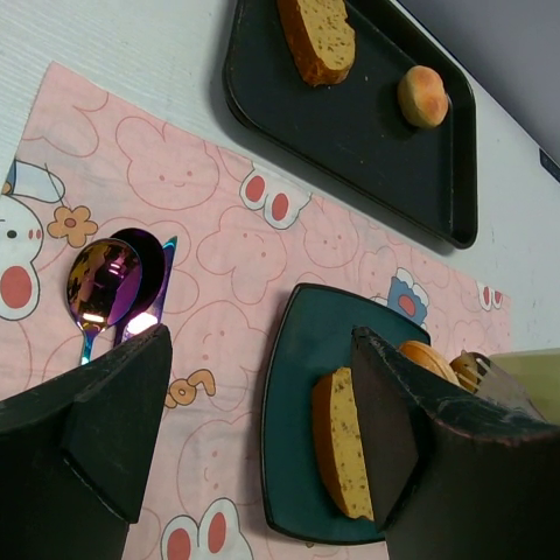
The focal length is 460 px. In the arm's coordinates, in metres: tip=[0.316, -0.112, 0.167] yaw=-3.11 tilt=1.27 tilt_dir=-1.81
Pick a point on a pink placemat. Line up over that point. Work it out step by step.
Pink placemat: at (102, 168)
Spot straight below the gripper: (98, 370)
Gap right in the picture ≈ -0.013 m
Gap up in the picture ≈ 0.122 m
Picture right, in the arm's axes = (cos(yaw), sin(yaw)) = (cos(-3.11), sin(-3.11)) = (-1.000, -0.032)
Picture up, in the arm's axes = (-sin(yaw), cos(yaw)) = (0.032, -1.000)
Move = gap right · picture right + gap up · picture up = -0.013 · (-1.000, -0.032) + 0.122 · (0.032, -1.000) = (0.017, -0.122) m
Target = tip + move = (0.316, -0.112) + (0.017, -0.122) = (0.333, -0.234) m
Length of the move = √(0.017² + (-0.122)²) = 0.123 m
Already lined up (within 0.02 m)? 0.123 ≥ 0.02, so no
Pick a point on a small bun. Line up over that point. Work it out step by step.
Small bun: at (422, 99)
Spot straight below the gripper: (98, 370)
Gap right in the picture ≈ 0.288 m
Gap up in the picture ≈ 0.297 m
Picture right, in the arm's axes = (cos(yaw), sin(yaw)) = (cos(-3.11), sin(-3.11)) = (-1.000, -0.032)
Picture up, in the arm's axes = (-sin(yaw), cos(yaw)) = (0.032, -1.000)
Move = gap right · picture right + gap up · picture up = 0.288 · (-1.000, -0.032) + 0.297 · (0.032, -1.000) = (-0.278, -0.306) m
Target = tip + move = (0.316, -0.112) + (-0.278, -0.306) = (0.038, -0.418) m
Length of the move = √((-0.278)² + (-0.306)²) = 0.413 m
Already lined up (within 0.02 m)? 0.413 ≥ 0.02, so no
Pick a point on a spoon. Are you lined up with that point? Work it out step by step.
Spoon: at (104, 279)
Spot straight below the gripper: (98, 370)
Gap right in the picture ≈ -0.011 m
Gap up in the picture ≈ 0.046 m
Picture right, in the arm's axes = (cos(yaw), sin(yaw)) = (cos(-3.11), sin(-3.11)) = (-1.000, -0.032)
Picture up, in the arm's axes = (-sin(yaw), cos(yaw)) = (0.032, -1.000)
Move = gap right · picture right + gap up · picture up = -0.011 · (-1.000, -0.032) + 0.046 · (0.032, -1.000) = (0.012, -0.046) m
Target = tip + move = (0.316, -0.112) + (0.012, -0.046) = (0.328, -0.158) m
Length of the move = √(0.012² + (-0.046)²) = 0.048 m
Lined up (within 0.02 m)? 0.048 ≥ 0.02, so no
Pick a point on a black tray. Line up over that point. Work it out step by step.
Black tray: at (348, 128)
Spot straight below the gripper: (98, 370)
Gap right in the picture ≈ 0.206 m
Gap up in the picture ≈ 0.243 m
Picture right, in the arm's axes = (cos(yaw), sin(yaw)) = (cos(-3.11), sin(-3.11)) = (-1.000, -0.032)
Picture up, in the arm's axes = (-sin(yaw), cos(yaw)) = (0.032, -1.000)
Move = gap right · picture right + gap up · picture up = 0.206 · (-1.000, -0.032) + 0.243 · (0.032, -1.000) = (-0.198, -0.250) m
Target = tip + move = (0.316, -0.112) + (-0.198, -0.250) = (0.118, -0.362) m
Length of the move = √((-0.198)² + (-0.250)²) = 0.319 m
Already lined up (within 0.02 m)? 0.319 ≥ 0.02, so no
